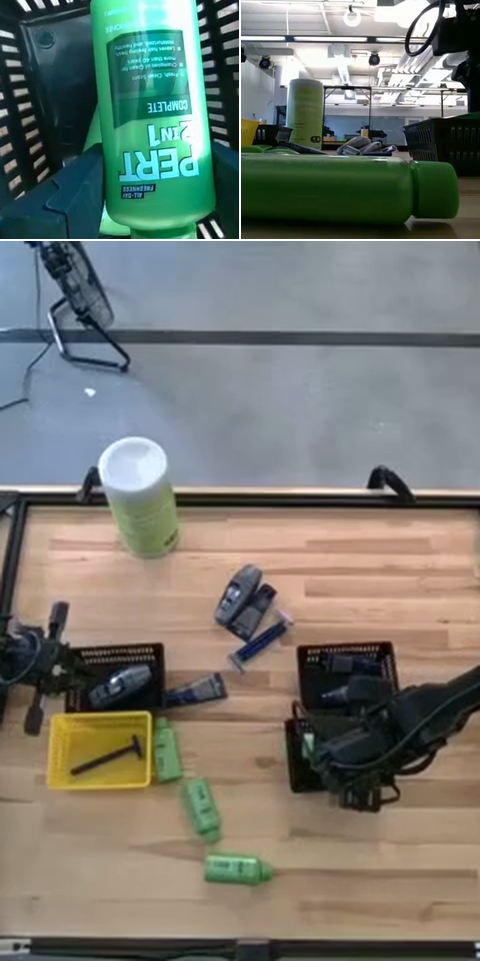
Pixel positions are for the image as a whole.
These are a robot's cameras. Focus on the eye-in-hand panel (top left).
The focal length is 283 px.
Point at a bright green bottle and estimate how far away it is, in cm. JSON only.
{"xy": [151, 78], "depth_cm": 8.9}
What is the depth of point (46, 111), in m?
0.149
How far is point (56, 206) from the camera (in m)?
0.060
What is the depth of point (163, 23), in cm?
9.1
